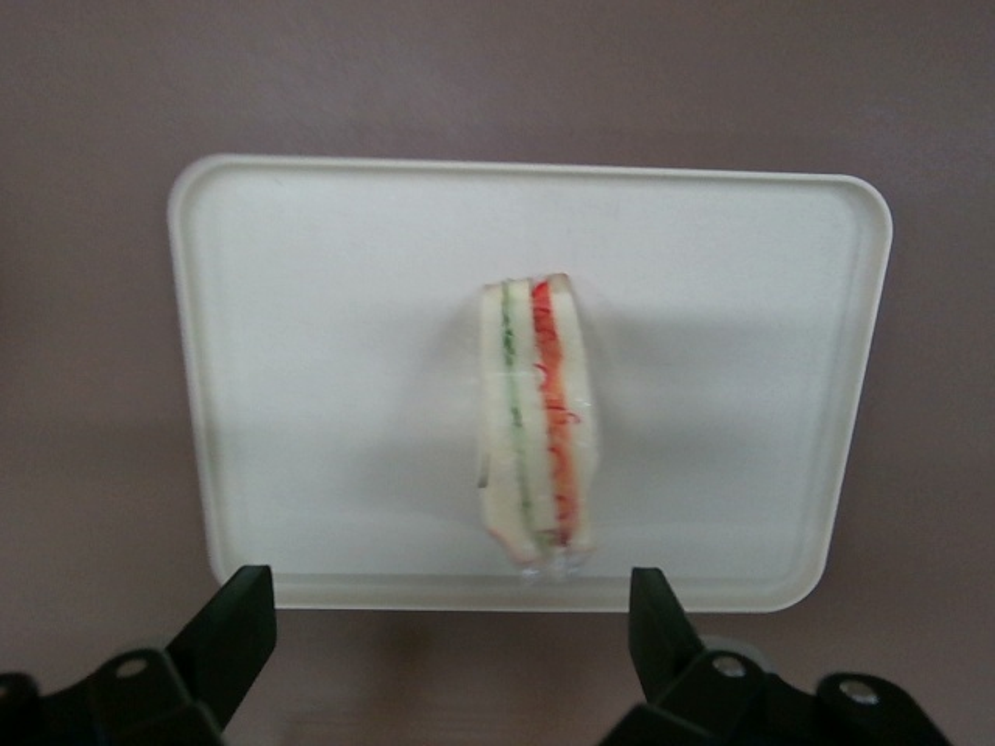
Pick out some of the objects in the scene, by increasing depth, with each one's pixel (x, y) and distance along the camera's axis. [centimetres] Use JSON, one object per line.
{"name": "wrapped sandwich", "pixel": [540, 451], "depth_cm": 28.4}
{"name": "white plastic tray", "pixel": [328, 305], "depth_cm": 33.1}

